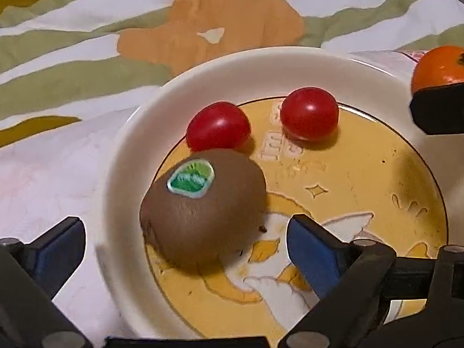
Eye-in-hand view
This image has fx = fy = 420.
For the kiwi versus the white plate located at 250,76 in the camera frame, the vertical direction is down.
Sliding the red cherry tomato located at 219,126 over to the kiwi would move it in the image in this vertical direction: down.
Pushing the white plate located at 250,76 to the kiwi moves it, in depth from the camera, closer
